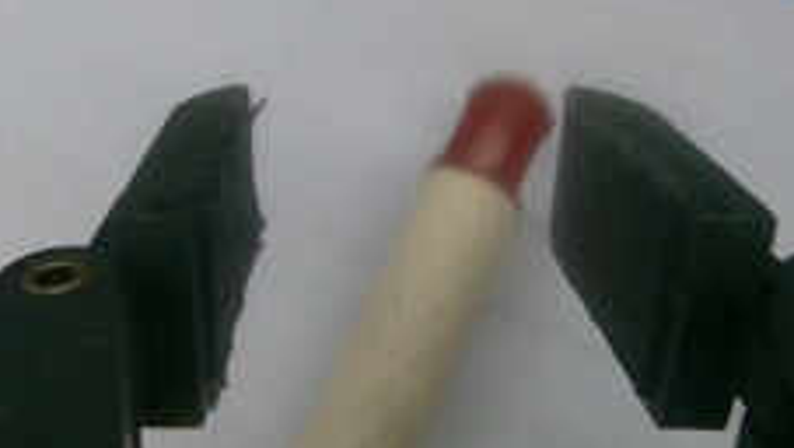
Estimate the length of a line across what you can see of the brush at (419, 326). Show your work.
Real size ≈ 2.3 cm
Edge pixels: (366, 301), (464, 347)
Size in pixels = √((464 − 366)² + (347 − 301)²) = 108 px
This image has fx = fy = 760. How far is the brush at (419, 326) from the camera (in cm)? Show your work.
Depth = focal length × real size / size in pixels = 760 × 2.3 / 108 = 16.2 cm
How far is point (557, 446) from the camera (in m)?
0.166
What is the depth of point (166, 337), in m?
0.077
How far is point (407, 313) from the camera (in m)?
0.164
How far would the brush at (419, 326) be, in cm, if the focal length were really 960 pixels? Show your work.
Depth = focal length × real size / size in pixels = 960 × 2.3 / 108 = 20.4 cm
